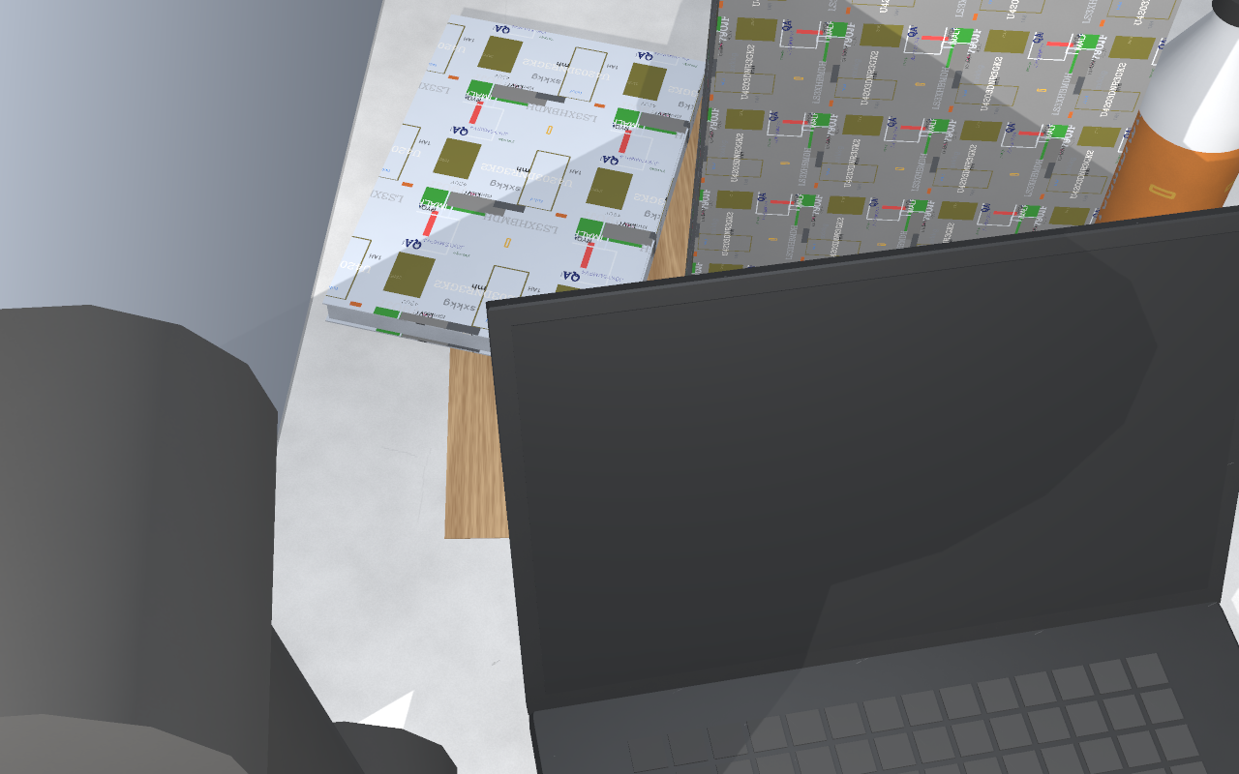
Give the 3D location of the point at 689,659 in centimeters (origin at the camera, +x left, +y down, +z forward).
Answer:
(-3.3, 12.9, 78.4)

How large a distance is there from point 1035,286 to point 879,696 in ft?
0.70

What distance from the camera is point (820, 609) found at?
2.571ft

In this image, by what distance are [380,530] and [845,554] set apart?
242mm

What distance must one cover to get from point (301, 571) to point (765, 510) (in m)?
0.24

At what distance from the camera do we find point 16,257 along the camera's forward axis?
97.9 cm

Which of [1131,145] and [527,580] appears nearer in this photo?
[527,580]

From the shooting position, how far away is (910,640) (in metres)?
0.80

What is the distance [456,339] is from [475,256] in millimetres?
53

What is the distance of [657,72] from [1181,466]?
420 mm

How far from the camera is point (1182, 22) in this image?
1.10 meters

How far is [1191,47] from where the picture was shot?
2.753ft

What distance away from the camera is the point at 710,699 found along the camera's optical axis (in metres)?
0.79

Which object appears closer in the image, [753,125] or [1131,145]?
[753,125]

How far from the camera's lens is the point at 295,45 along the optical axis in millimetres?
1643

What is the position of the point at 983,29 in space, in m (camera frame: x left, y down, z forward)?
(-0.156, -0.153, 0.710)

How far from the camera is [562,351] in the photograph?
690 millimetres

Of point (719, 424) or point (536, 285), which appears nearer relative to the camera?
point (719, 424)

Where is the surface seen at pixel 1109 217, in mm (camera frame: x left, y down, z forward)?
(-275, -95, 930)

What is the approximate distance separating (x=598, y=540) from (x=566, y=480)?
36 millimetres

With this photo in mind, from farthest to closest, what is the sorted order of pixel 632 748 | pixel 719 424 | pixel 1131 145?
pixel 1131 145, pixel 632 748, pixel 719 424

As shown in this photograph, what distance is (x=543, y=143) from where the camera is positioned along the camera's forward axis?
994mm

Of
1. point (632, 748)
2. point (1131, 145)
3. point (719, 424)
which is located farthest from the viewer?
point (1131, 145)
